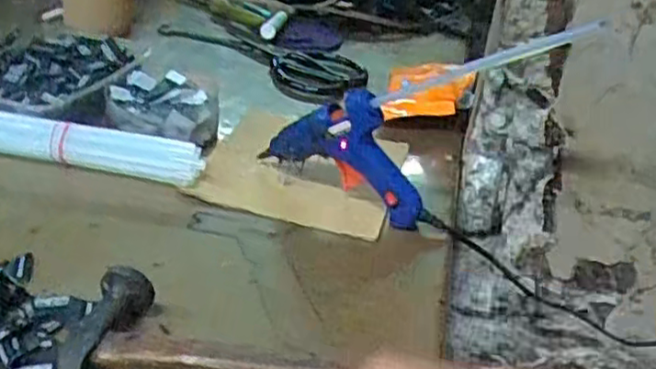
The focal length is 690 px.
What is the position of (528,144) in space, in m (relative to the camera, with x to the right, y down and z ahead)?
(0.155, -0.031, 0.534)

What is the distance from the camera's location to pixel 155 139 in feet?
1.847

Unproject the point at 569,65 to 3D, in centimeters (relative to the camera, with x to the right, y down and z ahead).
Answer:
(16.3, -8.0, 46.8)

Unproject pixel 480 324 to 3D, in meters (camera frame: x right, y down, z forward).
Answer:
(0.138, 0.126, 0.625)

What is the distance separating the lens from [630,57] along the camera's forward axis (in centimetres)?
46.1

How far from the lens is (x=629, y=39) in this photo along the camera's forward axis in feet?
1.494

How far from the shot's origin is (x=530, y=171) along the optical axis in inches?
21.50

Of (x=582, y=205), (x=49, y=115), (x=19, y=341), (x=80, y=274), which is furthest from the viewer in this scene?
(x=49, y=115)

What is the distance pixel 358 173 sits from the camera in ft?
1.774

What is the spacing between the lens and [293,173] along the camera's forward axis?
0.588 meters

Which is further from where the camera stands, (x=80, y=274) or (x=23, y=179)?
(x=23, y=179)

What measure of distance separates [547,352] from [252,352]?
325mm

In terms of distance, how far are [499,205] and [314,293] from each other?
220 millimetres

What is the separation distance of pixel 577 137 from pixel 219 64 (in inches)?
19.16

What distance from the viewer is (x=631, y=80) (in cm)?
46.9

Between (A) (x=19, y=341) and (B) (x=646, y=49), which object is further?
(B) (x=646, y=49)

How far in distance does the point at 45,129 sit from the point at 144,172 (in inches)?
3.47

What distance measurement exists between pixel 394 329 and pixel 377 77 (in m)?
0.426

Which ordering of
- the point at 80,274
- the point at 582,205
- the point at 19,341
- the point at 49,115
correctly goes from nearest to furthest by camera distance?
the point at 19,341
the point at 80,274
the point at 582,205
the point at 49,115

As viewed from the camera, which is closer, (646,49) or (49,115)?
(646,49)

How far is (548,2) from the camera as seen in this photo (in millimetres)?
469

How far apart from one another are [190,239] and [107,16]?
50.1cm

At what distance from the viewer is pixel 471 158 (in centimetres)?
62.8
